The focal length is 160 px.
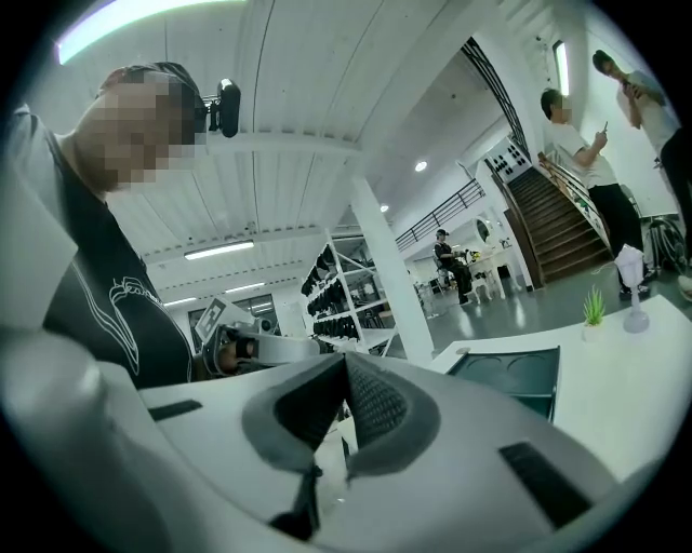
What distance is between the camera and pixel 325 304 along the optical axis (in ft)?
7.360

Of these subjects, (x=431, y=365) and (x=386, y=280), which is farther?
(x=386, y=280)

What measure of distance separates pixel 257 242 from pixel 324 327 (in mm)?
1974

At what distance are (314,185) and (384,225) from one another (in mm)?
1223

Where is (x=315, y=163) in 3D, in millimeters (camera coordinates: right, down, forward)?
(-390, -1415, 1852)

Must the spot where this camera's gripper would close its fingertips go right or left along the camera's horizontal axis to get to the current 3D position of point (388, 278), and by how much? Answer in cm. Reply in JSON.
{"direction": "right", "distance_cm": 48.3}

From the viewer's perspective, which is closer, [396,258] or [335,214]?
[396,258]

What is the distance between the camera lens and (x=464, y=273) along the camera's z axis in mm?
2939

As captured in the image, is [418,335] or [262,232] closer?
[418,335]

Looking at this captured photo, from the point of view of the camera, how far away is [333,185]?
2.349 meters

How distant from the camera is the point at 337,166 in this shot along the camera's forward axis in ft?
6.618

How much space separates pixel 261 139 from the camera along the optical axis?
3.869ft

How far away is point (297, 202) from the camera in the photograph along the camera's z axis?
8.084ft

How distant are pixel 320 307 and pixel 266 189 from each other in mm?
1893

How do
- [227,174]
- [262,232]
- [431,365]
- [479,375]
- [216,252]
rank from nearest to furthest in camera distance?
[479,375] < [431,365] < [227,174] < [216,252] < [262,232]

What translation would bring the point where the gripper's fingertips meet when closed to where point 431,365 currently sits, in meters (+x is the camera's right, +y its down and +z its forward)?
(0.327, 0.290, 0.412)

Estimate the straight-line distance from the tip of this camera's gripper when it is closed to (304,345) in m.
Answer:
0.068

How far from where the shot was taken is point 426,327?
5.314 ft

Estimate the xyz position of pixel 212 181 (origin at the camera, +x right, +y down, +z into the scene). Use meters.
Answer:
(-1.576, -1.087, 1.465)

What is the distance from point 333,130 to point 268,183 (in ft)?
3.448

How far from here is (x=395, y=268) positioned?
1753 mm

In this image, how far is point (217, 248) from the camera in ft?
7.089

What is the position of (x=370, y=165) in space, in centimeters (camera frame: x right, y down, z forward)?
(31.3, -136.5, 183.7)

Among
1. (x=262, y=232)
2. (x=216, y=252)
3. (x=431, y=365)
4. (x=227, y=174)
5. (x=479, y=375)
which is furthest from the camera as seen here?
(x=262, y=232)

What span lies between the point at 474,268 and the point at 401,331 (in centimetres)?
239.8

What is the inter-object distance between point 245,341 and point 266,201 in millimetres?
2551

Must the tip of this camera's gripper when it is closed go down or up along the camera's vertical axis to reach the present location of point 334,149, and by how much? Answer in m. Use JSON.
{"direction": "up", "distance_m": 1.423}
